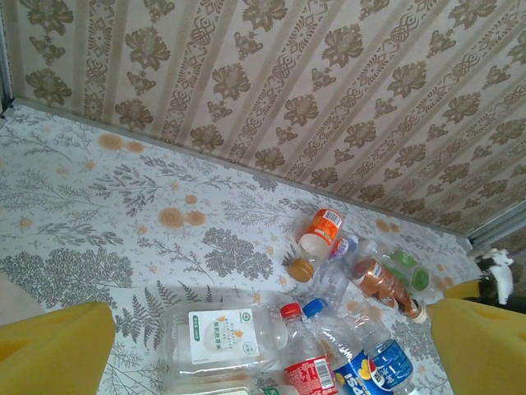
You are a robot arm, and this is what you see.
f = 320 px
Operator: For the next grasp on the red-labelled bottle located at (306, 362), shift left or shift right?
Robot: Right, judging by the image.
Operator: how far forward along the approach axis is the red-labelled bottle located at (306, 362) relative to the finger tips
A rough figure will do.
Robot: Around 0.21 metres forward.
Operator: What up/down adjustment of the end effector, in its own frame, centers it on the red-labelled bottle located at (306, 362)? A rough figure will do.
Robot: Move the gripper 0.30 metres down.
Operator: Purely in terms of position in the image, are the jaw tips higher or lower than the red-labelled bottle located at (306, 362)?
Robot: The jaw tips are higher in the image.
